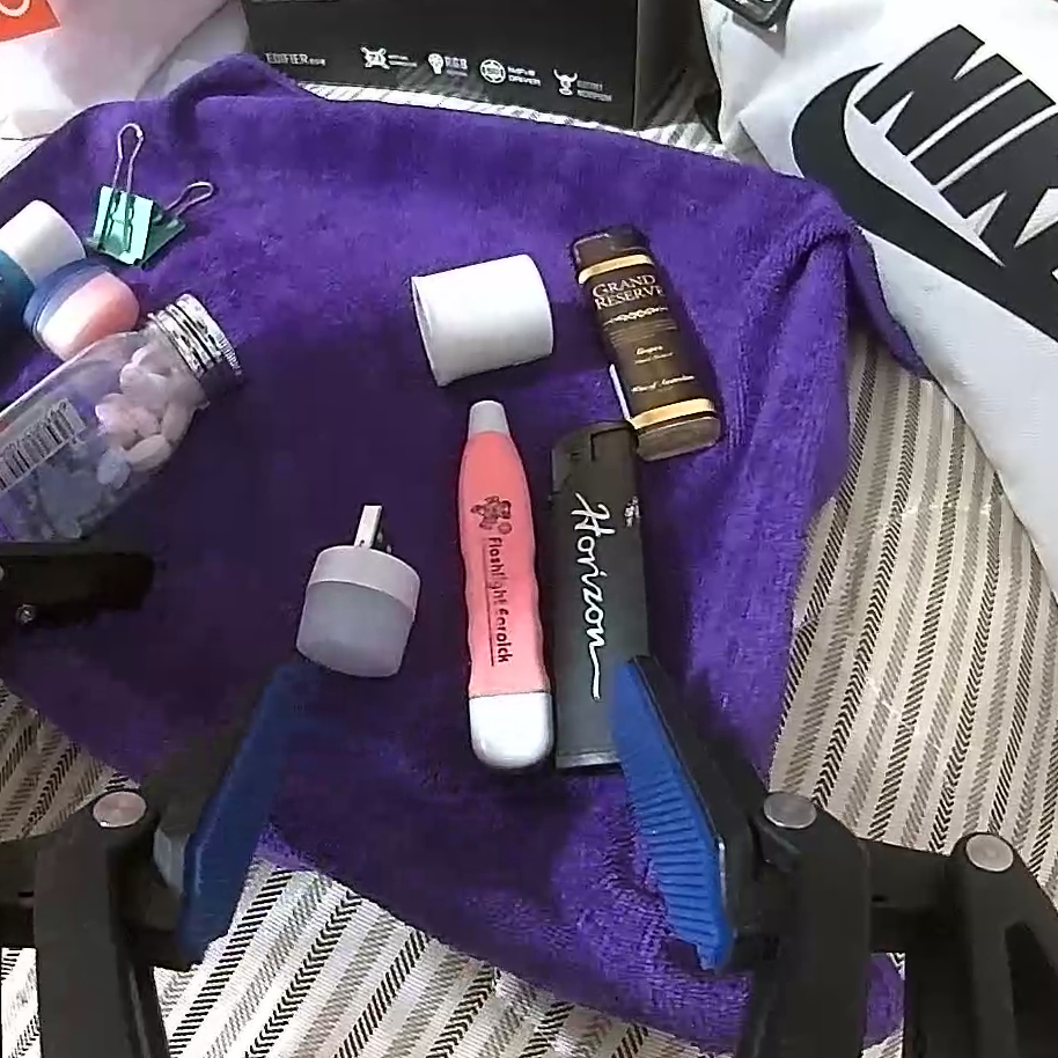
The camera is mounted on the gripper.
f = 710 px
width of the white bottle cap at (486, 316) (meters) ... 0.033
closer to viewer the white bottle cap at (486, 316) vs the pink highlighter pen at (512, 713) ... pink highlighter pen
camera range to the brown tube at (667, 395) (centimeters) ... 17.1
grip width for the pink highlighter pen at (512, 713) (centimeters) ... 1.5
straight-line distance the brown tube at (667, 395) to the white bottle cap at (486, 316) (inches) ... 1.9
